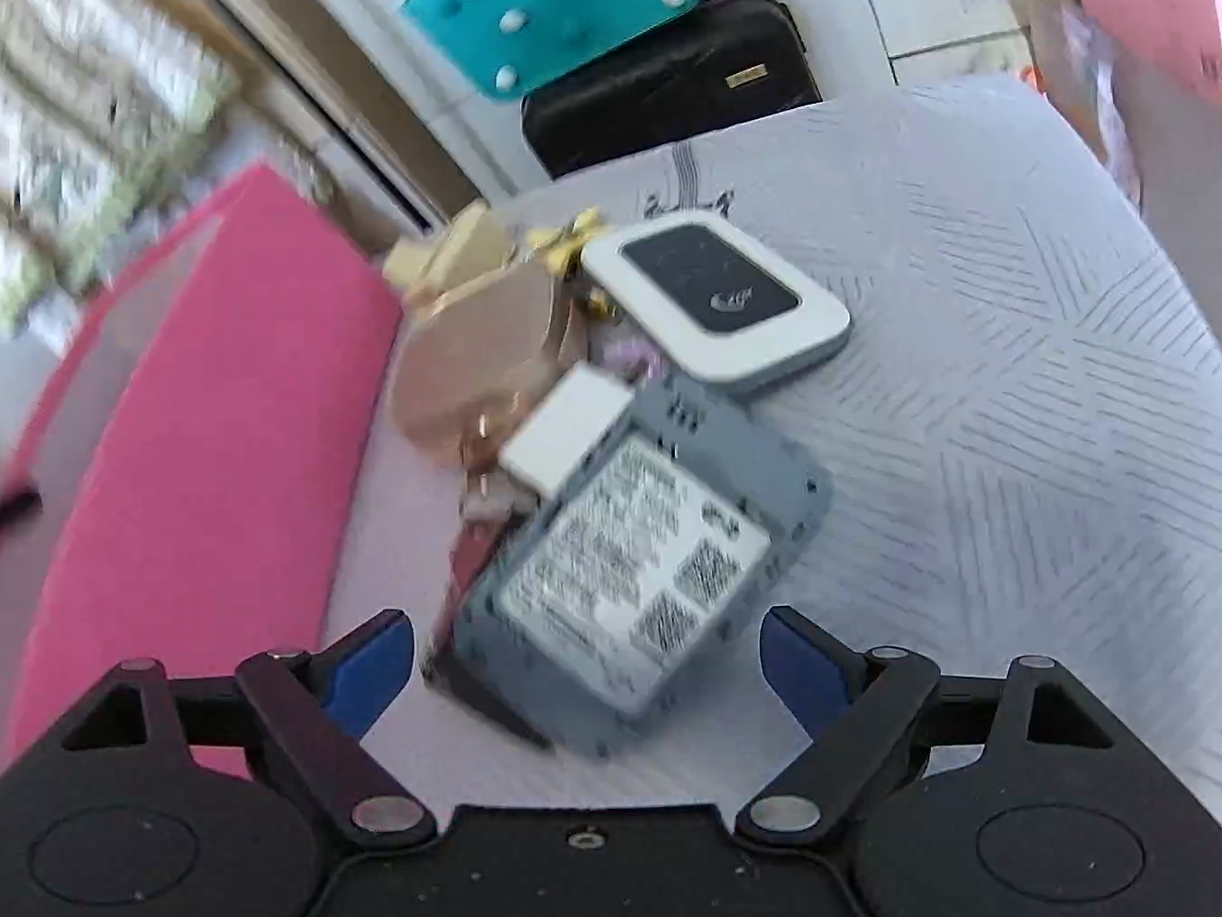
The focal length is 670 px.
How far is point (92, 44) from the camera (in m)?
0.705
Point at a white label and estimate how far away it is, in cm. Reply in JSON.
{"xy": [638, 548], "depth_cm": 16.8}
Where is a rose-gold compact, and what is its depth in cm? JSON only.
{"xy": [485, 359], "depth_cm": 22.7}
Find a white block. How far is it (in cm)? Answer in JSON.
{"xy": [566, 431], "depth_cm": 20.1}
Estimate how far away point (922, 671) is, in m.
0.082
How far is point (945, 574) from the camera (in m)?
0.147
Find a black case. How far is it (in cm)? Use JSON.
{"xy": [674, 79], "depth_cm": 68.0}
